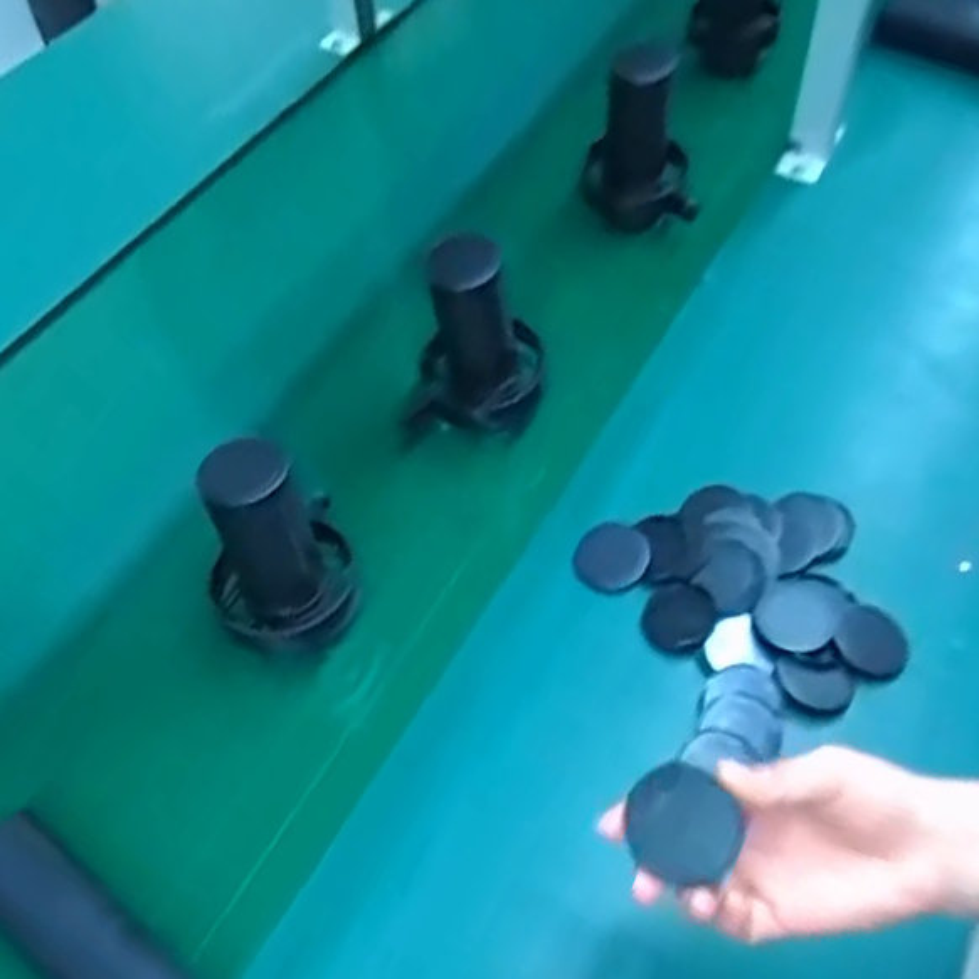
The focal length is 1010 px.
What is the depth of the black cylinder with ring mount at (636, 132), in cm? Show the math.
Opposite edges: (622, 49), (645, 230)
Real size ≈ 15.7 cm
Size in the image = √((645 − 622)² + (230 − 49)²) = 182 px
Distance from the camera = focal length × real size / size in the image = 1010 × 15.7 / 182 = 87.1 cm
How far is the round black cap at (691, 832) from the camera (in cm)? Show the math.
Opposite edges: (682, 760), (682, 889)
Real size ≈ 5.6 cm
Size in the image = 889 − 760 = 129 px
Distance from the camera = focal length × real size / size in the image = 1010 × 5.6 / 129 = 43.8 cm
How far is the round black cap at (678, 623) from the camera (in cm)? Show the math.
Opposite edges: (640, 619), (717, 619)
Real size ≈ 5.1 cm
Size in the image = 717 − 640 = 77 px
Distance from the camera = focal length × real size / size in the image = 1010 × 5.1 / 77 = 66.9 cm
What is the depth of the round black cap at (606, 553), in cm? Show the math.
Opposite edges: (572, 558), (650, 557)
Real size ≈ 5.5 cm
Size in the image = √((650 − 572)² + (558 − 557)²) = 78 px
Distance from the camera = focal length × real size / size in the image = 1010 × 5.5 / 78 = 71.2 cm
